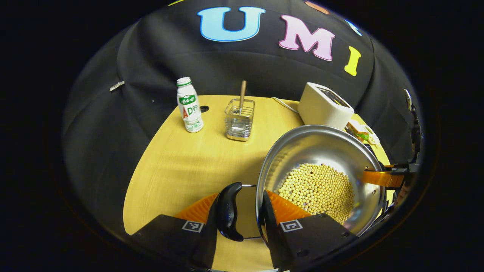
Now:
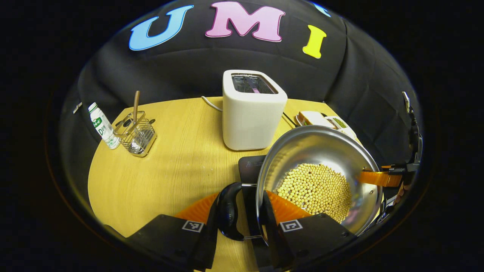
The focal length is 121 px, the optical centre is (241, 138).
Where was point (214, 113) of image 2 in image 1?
[291, 113]
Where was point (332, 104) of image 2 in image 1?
[361, 114]
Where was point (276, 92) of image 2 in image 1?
[347, 106]
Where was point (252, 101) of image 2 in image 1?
[341, 111]
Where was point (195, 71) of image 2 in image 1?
[266, 74]
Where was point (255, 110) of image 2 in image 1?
[340, 116]
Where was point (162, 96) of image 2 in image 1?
[230, 91]
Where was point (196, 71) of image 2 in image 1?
[267, 74]
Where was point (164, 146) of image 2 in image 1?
[263, 134]
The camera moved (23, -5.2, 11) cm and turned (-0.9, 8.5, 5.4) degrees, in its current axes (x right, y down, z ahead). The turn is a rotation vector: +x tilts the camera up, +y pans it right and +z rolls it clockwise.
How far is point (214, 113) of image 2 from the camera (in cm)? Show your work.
Match in image 1: (291, 113)
Lens distortion: too large to triangulate
Estimated depth ~ 41.2 cm
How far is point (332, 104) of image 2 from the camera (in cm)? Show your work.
Match in image 1: (361, 114)
Lens distortion: too large to triangulate
Estimated depth ~ 67.9 cm
